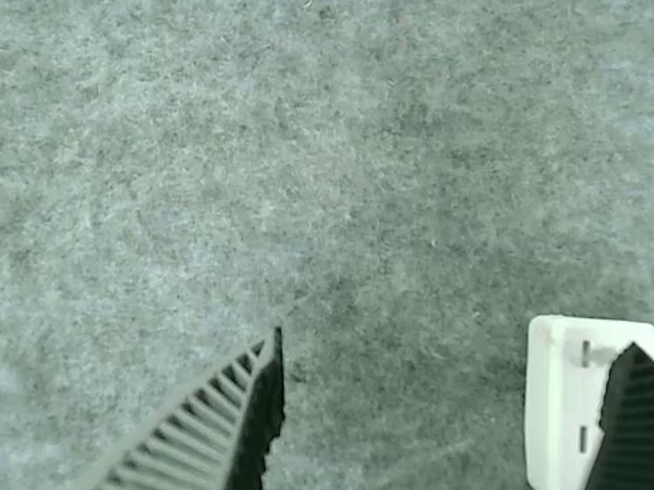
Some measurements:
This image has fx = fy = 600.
(1) What distance is point 176,409 from the camera at in centimetres? No need to be exact. Don't use digits.
Solution: ten centimetres
(2) How far would I have to move to get from point 229,35 to point 29,474 in a straight line in centimetres? No need to be exact. Don't use digits.
Solution: thirteen centimetres
(3) Give the depth of point 124,121 relative to the camera. (Unit: centimetres) No need to be exact. Don't use digits.
Solution: eighteen centimetres
